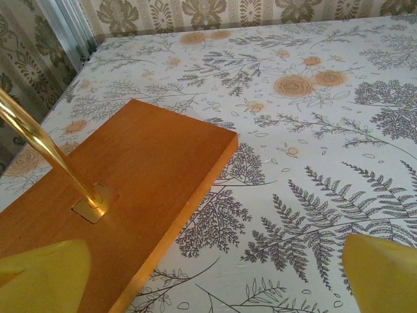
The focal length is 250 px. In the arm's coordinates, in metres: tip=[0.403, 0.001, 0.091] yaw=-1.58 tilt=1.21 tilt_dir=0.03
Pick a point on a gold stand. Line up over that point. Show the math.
Gold stand: pixel (45, 153)
Where the gripper would land: (228, 302)
Error right in the picture ≈ -0.093 m
Error up in the picture ≈ 0.058 m
Picture right, in the arm's axes = (cos(yaw), sin(yaw)) = (cos(-1.58), sin(-1.58)) = (-0.009, -1.000)
Picture up, in the arm's axes = (-sin(yaw), cos(yaw)) = (1.000, -0.009)
Move = error right × picture right + error up × picture up = -0.093 × (-0.009, -1.000) + 0.058 × (1.000, -0.009) = (0.059, 0.092) m
Goal = tip + move = (0.403, 0.001) + (0.059, 0.092) = (0.462, 0.093) m
Length of the move = √(0.059² + 0.092²) = 0.109 m
Lined up before the move (within 0.02 m)? 0.109 ≥ 0.02, so no
